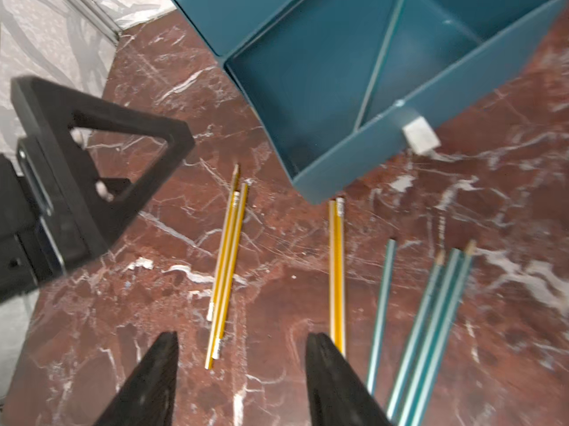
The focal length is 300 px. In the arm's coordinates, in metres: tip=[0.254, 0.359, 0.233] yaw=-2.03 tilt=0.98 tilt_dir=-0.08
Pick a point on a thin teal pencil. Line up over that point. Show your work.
Thin teal pencil: at (380, 321)
Where the gripper would land: (359, 327)
Gap right in the picture ≈ 0.017 m
Gap up in the picture ≈ 0.005 m
Picture right, in the arm's axes = (cos(yaw), sin(yaw)) = (cos(-2.03), sin(-2.03)) = (-0.443, -0.896)
Picture up, in the arm's axes = (-sin(yaw), cos(yaw)) = (0.896, -0.443)
Move = gap right × picture right + gap up × picture up = 0.017 × (-0.443, -0.896) + 0.005 × (0.896, -0.443) = (-0.003, -0.017) m
New position = tip + move = (0.254, 0.359) + (-0.003, -0.017) = (0.251, 0.342) m
Length of the move = √((-0.003)² + (-0.017)²) = 0.017 m
Lined up before the move (within 0.02 m)? 0.017 < 0.02, so yes
